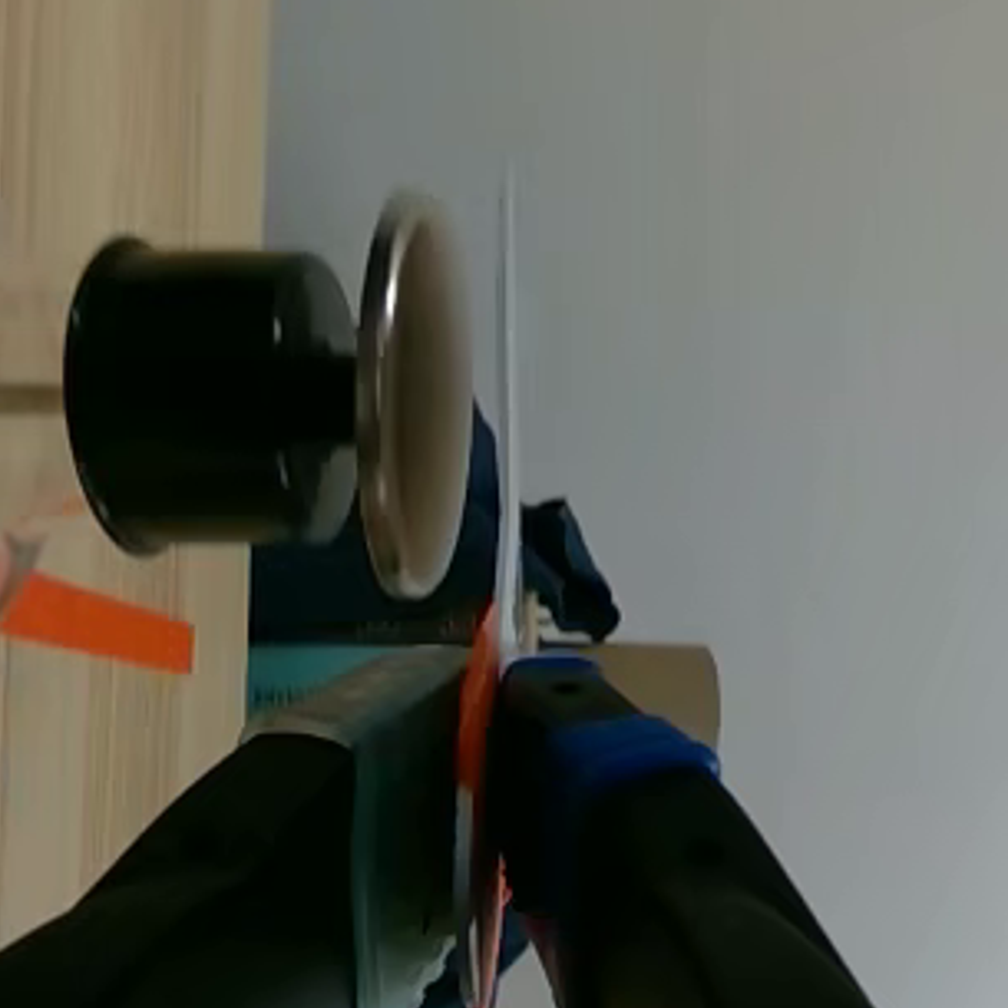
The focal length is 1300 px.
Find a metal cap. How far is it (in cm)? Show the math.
Position in the image: (411, 391)
Edges: (416, 193), (416, 599)
Size in pixels = 599 - 193 = 406 px
Physical size ≈ 4.8 cm
Depth = focal length × physical size / size in pixels = 1300 × 4.8 / 406 = 15.4 cm
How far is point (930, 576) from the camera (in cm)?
113.3
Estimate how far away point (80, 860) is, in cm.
39.5
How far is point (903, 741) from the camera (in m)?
1.254
